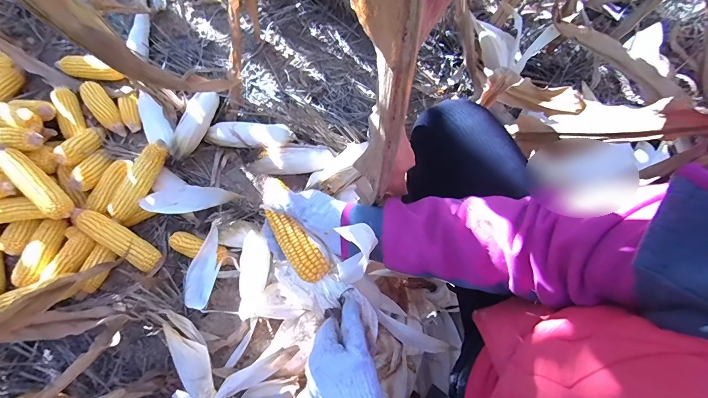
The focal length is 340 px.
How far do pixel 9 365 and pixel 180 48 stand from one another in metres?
0.804

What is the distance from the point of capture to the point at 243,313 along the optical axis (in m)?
0.703

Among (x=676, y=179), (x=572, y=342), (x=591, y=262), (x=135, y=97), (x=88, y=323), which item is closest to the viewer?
(x=676, y=179)

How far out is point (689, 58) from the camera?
0.911 meters

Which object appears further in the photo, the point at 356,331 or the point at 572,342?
the point at 356,331

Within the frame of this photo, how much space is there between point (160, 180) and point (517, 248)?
0.792 metres

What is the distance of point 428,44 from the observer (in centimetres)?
94.4

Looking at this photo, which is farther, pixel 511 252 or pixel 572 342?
pixel 511 252

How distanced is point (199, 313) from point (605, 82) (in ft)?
3.817

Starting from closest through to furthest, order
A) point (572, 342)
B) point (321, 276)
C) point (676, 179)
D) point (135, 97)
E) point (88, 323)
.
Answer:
1. point (676, 179)
2. point (572, 342)
3. point (321, 276)
4. point (88, 323)
5. point (135, 97)

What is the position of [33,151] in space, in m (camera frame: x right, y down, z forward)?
(-0.730, -0.107, 0.785)

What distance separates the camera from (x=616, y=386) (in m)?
0.182

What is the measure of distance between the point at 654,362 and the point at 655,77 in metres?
0.834

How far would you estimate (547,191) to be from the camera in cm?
42.5

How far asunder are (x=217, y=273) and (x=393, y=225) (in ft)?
1.831

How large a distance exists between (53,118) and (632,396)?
1.148 meters

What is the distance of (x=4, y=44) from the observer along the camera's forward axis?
0.846m

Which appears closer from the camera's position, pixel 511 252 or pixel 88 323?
pixel 511 252

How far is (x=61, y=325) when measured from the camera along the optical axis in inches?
23.92

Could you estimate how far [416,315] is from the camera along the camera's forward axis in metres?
0.654

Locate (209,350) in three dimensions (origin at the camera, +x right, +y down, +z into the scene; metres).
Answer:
(-0.310, 0.324, 0.737)

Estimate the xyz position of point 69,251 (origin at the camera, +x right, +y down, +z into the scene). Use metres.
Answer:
(-0.645, 0.119, 0.782)

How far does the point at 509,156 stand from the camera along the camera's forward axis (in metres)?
0.424
